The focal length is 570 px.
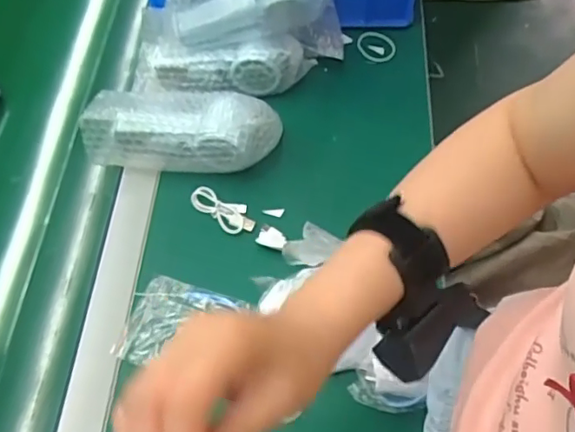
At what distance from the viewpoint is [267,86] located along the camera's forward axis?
647 millimetres

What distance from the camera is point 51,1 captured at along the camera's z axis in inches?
49.99

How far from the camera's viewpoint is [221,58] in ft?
2.082

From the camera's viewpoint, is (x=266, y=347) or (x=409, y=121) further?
(x=409, y=121)

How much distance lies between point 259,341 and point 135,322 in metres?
0.313

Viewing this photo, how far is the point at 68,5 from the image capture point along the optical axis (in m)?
1.283

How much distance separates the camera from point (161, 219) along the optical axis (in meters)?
0.634

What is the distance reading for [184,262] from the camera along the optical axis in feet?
2.144

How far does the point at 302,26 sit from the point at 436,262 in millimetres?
420

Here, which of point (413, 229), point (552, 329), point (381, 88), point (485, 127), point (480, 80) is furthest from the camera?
point (480, 80)

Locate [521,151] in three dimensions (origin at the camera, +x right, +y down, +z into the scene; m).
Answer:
(0.137, -0.038, 0.334)

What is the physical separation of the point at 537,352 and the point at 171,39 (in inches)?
20.00

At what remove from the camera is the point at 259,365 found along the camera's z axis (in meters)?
0.235

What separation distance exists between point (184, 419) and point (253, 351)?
0.041 meters

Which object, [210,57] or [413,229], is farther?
[210,57]

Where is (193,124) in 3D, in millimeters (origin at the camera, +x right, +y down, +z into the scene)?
(-95, -92, 569)

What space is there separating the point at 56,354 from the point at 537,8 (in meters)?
1.843

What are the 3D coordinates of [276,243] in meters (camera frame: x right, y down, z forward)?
(-0.011, 0.027, 0.559)

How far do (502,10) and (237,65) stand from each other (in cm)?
152.1

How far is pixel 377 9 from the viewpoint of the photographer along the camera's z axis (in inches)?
27.34

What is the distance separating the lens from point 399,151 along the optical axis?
2.184ft

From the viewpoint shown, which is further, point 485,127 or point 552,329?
point 485,127

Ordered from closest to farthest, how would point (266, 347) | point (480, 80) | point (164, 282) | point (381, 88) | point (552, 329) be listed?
point (266, 347), point (552, 329), point (164, 282), point (381, 88), point (480, 80)
